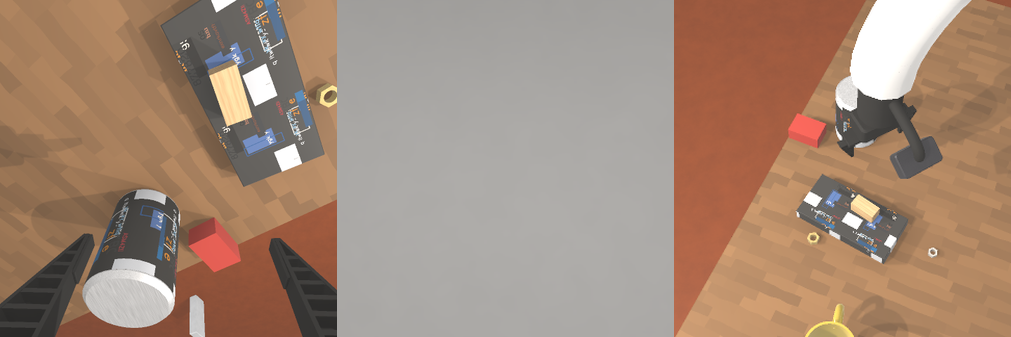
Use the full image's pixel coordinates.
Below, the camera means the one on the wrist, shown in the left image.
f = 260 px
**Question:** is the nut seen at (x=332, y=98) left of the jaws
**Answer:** No

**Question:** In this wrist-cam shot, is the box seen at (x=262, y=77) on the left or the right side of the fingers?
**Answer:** Right

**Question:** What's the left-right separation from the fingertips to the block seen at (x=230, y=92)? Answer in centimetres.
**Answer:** Right: 3.3 centimetres

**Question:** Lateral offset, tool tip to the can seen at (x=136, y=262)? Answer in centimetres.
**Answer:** Left: 3.5 centimetres

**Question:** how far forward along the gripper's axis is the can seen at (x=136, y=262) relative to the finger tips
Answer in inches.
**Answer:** 2.2 inches

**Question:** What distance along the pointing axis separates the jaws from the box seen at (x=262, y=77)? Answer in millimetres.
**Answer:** 126 millimetres

